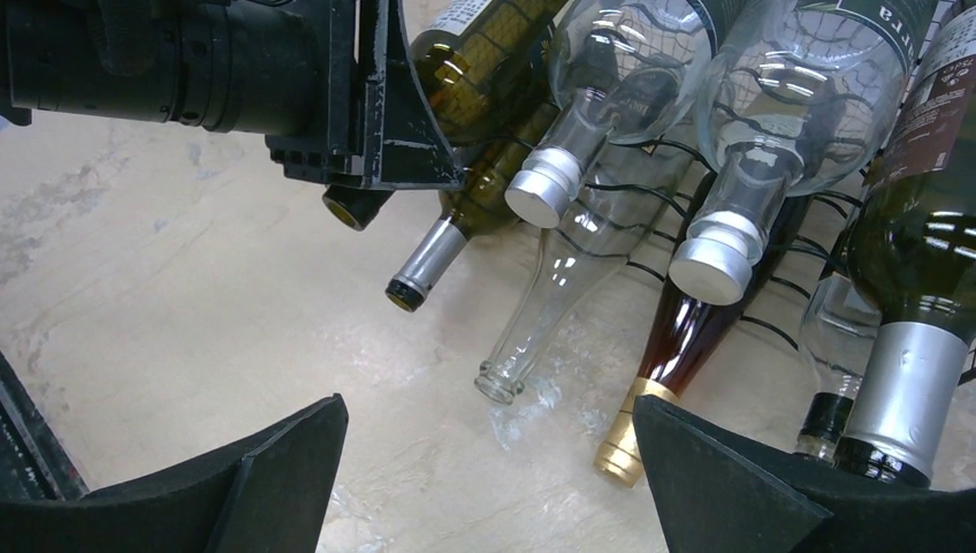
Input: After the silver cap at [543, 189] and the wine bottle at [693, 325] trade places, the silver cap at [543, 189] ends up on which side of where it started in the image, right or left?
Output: Right.
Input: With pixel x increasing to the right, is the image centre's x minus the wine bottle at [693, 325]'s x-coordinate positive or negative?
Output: Negative.
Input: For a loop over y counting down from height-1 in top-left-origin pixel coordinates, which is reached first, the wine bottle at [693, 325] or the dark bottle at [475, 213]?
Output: The wine bottle.
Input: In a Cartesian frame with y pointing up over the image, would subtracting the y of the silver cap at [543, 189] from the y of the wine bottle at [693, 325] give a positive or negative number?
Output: Negative.
